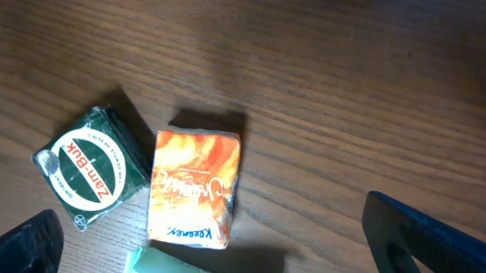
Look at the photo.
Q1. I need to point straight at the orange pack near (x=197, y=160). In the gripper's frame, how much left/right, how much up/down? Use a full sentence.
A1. To center the orange pack near (x=197, y=160) on the tool axis, the gripper moves 0.4 cm to the left and 2.8 cm down.

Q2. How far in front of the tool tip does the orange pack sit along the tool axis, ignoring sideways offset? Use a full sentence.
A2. To be level with the orange pack, the gripper must still advance 8.3 cm.

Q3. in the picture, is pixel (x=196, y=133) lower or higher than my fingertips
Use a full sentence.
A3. In the picture, pixel (x=196, y=133) appears higher than the fingertips.

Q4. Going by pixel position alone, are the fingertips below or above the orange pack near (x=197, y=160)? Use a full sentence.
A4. The fingertips appear below the orange pack near (x=197, y=160) in the photo.

